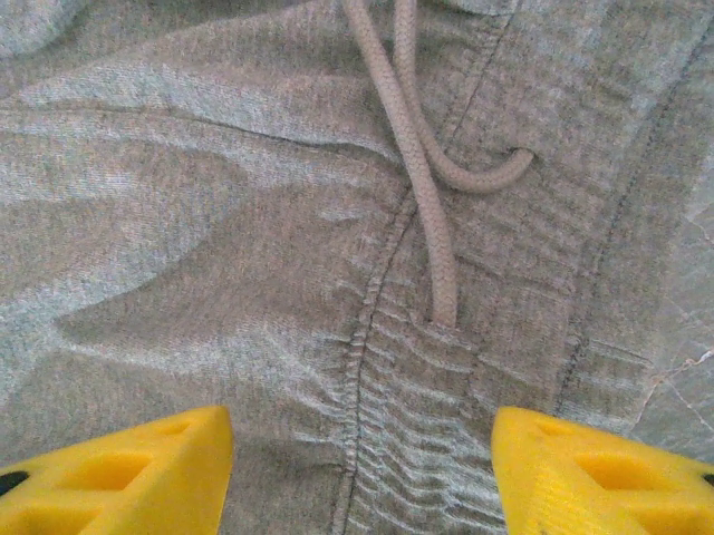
Input: Give the depth of the point at x=121, y=86 relative to the camera. Answer in a sentence.
Output: The point at x=121, y=86 appears at a camera distance of 137 mm.
Input: what is distance of the point at x=643, y=318 to the camera
Answer in a sentence.
Output: From the lens, the point at x=643, y=318 is about 130 mm away.
Input: depth of the point at x=155, y=395
Answer in a sentence.
Output: Measured from the camera, the point at x=155, y=395 is 141 mm away.
Input: Report the point-to-point distance between the point at x=424, y=87 and the point at x=121, y=86. Answer in a sentence.
Output: The Euclidean distance from the point at x=424, y=87 to the point at x=121, y=86 measures 96 mm.
Input: the depth at the point at x=384, y=230? Answer in a sentence.
Output: Looking through the camera, the point at x=384, y=230 is about 133 mm away.
Input: Report the depth value at the point at x=182, y=19. Answer in a sentence.
Output: The camera's distance to the point at x=182, y=19 comes out to 139 mm.
